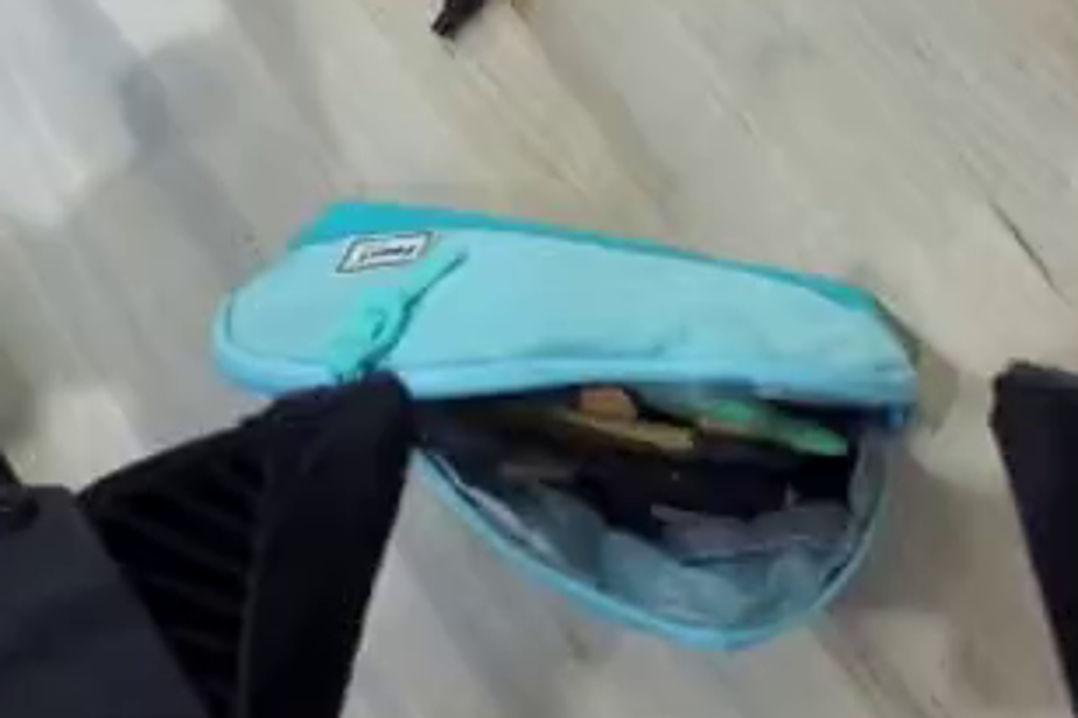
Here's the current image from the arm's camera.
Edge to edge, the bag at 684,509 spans 109 millimeters.
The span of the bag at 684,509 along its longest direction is 225 millimeters.
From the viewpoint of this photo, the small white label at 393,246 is 429 millimeters away.
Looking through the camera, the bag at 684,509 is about 408 millimeters away.
